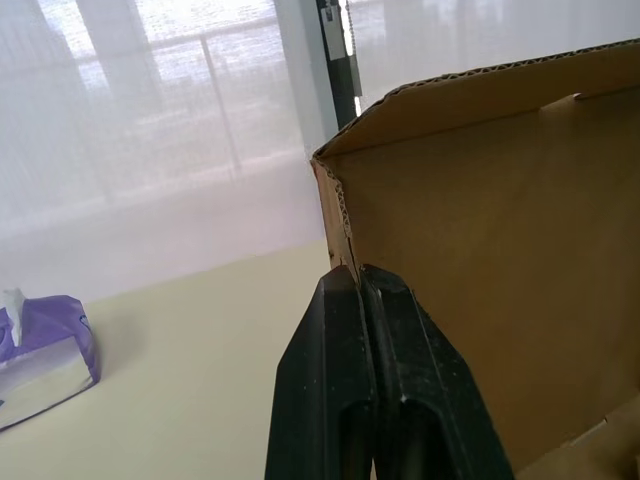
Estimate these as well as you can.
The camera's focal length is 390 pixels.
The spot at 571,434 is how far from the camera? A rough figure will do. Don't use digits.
Eight inches
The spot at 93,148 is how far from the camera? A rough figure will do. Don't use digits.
Twenty-four inches
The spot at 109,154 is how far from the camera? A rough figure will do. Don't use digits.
Twenty-five inches
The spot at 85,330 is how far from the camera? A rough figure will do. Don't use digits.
Fifteen inches
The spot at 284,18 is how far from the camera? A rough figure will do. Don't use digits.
Twenty-four inches
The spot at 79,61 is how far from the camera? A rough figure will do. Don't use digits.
Twenty-two inches
